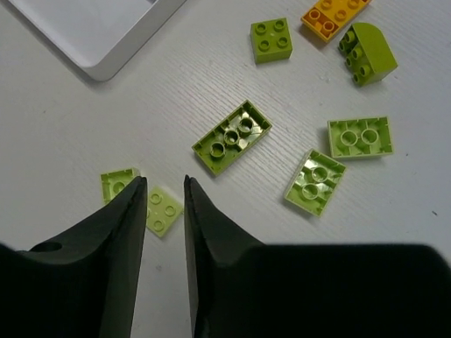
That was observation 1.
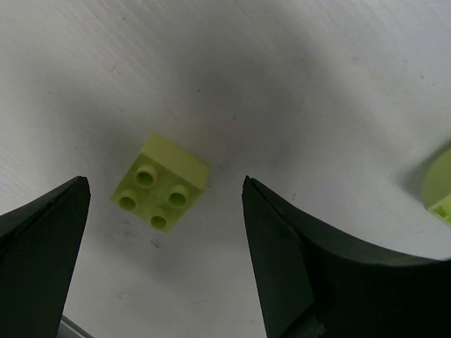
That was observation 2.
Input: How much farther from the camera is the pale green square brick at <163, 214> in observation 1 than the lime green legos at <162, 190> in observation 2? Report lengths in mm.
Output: 145 mm
